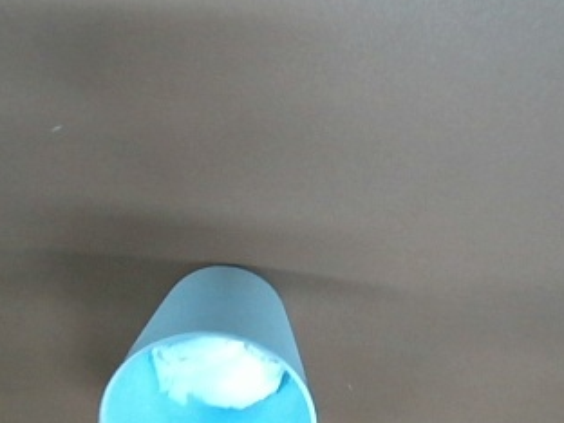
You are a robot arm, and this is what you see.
Q: Point to the pale blue cup, then give the depth in inches.
A: (210, 416), 11.9 inches
